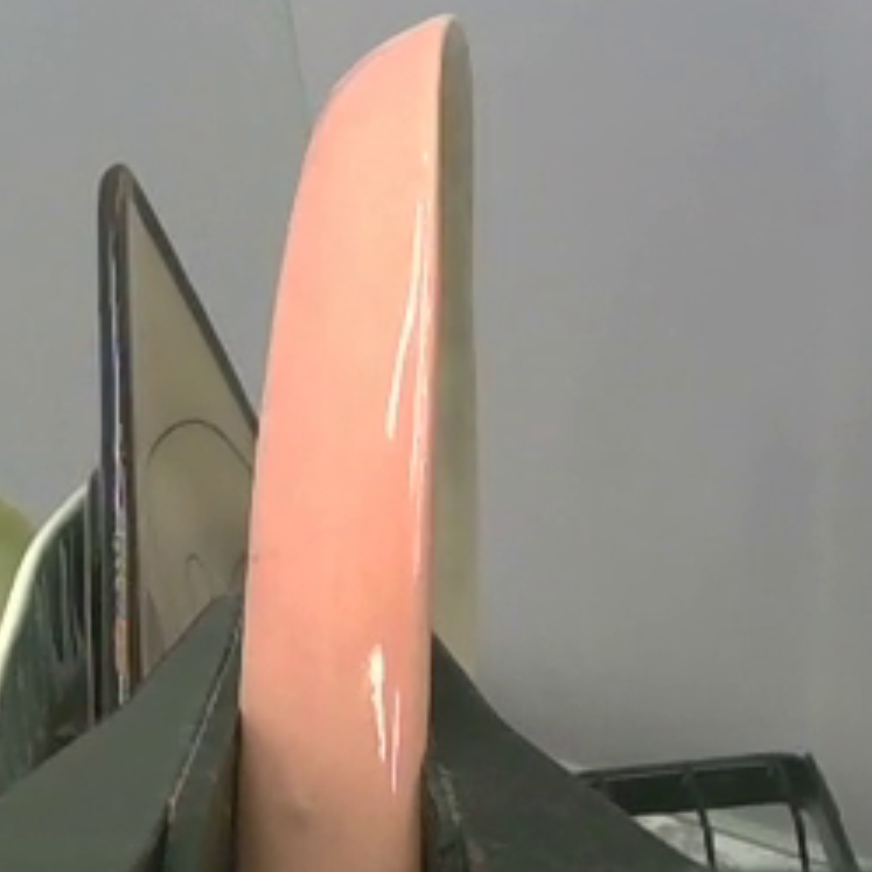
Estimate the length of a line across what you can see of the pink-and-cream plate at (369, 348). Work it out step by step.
Real span ~ 1.4 cm
Opposite edges: (245, 647), (427, 658)
Span in pixels = sqrt((427 - 245)**2 + (658 - 647)**2) = 182 px
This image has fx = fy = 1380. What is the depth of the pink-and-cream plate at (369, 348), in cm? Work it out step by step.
Distance from the camera = focal length * real span / span in pixels = 1380 * 1.4 / 182 = 10.6 cm
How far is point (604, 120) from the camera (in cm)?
55.0
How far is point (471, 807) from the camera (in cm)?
8.9
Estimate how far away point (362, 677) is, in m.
0.104
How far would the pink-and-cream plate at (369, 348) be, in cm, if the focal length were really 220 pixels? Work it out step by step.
Distance from the camera = focal length * real span / span in pixels = 220 * 1.4 / 182 = 1.7 cm
